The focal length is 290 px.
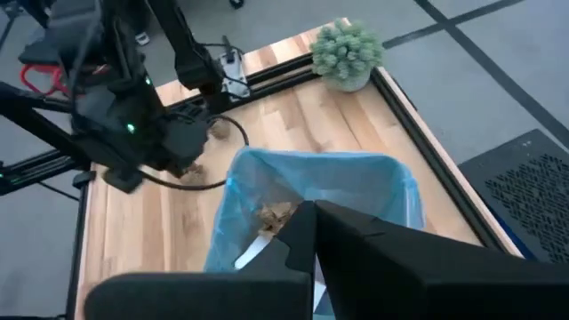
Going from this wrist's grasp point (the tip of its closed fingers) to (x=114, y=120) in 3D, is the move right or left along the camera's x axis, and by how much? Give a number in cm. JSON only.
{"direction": "left", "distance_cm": 19.4}

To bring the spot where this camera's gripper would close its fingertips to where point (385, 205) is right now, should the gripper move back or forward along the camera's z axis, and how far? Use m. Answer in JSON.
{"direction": "forward", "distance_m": 0.234}

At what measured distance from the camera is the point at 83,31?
29.9 centimetres

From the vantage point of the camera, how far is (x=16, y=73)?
7.714ft

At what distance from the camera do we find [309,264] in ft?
0.20

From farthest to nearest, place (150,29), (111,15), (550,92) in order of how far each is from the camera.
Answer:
(150,29), (550,92), (111,15)

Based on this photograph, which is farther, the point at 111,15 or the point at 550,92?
the point at 550,92

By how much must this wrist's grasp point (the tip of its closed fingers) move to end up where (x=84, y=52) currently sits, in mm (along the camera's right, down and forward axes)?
(-225, -135, 194)

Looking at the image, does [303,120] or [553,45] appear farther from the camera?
[553,45]

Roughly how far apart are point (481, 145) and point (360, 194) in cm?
130.8

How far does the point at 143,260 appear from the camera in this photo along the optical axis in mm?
567

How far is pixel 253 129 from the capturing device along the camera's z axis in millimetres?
679

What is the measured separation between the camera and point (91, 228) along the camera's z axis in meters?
0.63

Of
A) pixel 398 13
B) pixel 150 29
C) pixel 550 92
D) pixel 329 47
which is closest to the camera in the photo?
pixel 329 47

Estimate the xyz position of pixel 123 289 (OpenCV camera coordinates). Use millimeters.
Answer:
(-21, 16, 36)

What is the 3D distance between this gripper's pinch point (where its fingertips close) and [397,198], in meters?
0.24

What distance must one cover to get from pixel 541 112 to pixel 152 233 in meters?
1.75

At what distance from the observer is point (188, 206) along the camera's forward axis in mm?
608

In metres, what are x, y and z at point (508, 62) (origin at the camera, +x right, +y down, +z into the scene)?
(1.236, -0.546, 1.574)

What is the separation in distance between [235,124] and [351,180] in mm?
407

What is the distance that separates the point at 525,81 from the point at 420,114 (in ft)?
1.88

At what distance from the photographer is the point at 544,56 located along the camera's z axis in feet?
5.08

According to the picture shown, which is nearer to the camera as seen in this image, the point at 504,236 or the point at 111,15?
the point at 111,15

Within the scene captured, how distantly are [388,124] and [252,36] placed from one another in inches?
72.03

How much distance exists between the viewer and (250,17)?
7.502 feet

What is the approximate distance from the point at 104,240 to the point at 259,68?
55.6 centimetres

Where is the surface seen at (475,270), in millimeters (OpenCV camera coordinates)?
(31, 18, 47)
